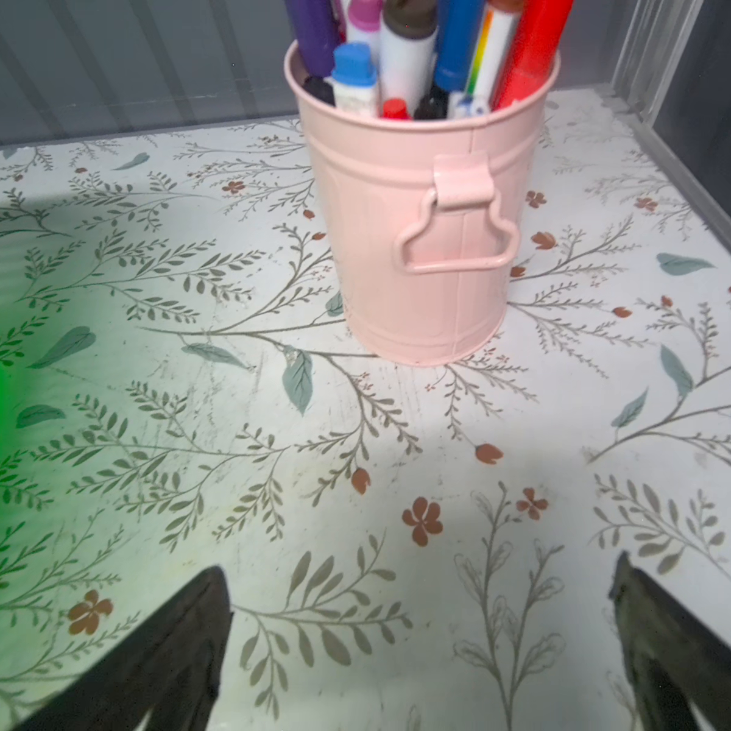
end effector line-up move for the lid at (418, 24):
0.4 centimetres left, then 11.6 centimetres up.
Camera frame vertical offset sign from the gripper axis for the container at (423, 186):
Up.
fingertips to the container at (423, 186) along approach axis:
8.9 centimetres.
side offset from the fingertips to the container at (423, 186):
0.3 centimetres left.
